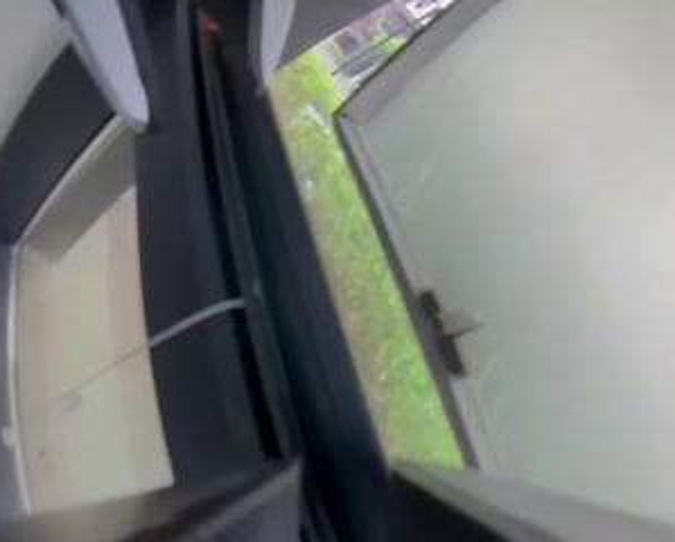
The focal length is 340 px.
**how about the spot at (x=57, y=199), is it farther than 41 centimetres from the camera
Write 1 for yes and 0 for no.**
1

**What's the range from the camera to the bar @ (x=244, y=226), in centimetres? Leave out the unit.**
16.0

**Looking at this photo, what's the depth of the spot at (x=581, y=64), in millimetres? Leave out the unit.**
335

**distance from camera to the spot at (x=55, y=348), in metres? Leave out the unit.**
0.619

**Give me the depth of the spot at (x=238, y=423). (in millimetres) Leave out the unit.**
131

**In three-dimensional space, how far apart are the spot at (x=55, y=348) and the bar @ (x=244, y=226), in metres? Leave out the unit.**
0.766

